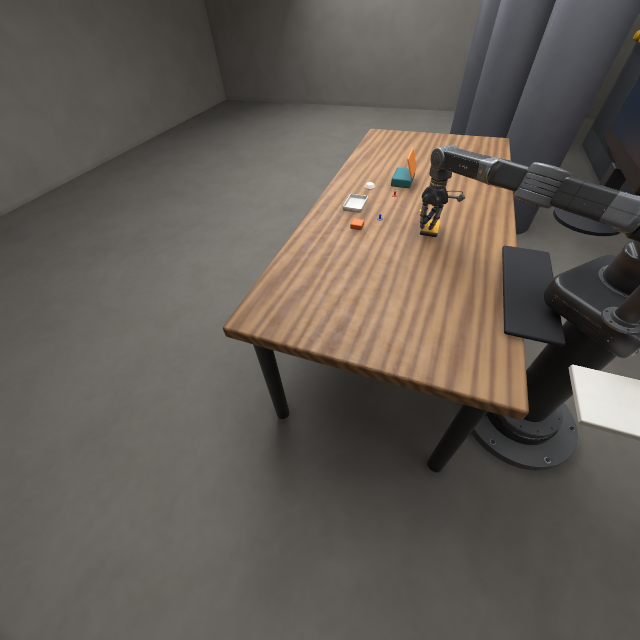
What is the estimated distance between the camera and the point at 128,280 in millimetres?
2335

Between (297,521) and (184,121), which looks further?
(184,121)

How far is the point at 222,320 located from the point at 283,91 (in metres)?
5.023

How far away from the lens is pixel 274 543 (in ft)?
3.986

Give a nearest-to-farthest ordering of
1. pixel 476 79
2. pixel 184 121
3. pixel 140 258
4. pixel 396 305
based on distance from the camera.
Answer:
pixel 396 305, pixel 140 258, pixel 476 79, pixel 184 121

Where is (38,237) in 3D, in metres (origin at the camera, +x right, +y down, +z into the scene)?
(-2.519, -0.738, 2.799)

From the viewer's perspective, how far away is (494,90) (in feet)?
7.258

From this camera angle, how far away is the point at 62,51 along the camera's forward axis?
3.256 meters

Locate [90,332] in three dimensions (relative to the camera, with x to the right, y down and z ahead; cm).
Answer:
(-146.8, 8.0, 200.1)

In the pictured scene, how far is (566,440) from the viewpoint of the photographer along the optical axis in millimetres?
1379

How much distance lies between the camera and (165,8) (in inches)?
165.35

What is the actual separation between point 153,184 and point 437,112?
4.091 m

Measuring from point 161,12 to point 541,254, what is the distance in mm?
5692

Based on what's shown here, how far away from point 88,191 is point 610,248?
4.861 metres

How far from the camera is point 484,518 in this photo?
1238mm

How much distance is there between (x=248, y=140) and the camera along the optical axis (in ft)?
13.814

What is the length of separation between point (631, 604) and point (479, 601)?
50.3 cm

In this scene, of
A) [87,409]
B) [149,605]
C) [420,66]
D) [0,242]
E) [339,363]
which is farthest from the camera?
[420,66]

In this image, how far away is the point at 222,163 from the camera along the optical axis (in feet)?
12.232

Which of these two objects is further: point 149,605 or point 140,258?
point 140,258

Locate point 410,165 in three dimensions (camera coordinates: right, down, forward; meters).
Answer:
(0.437, -0.746, 1.509)

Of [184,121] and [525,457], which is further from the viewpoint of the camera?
[184,121]

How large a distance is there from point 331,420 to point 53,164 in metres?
4.134
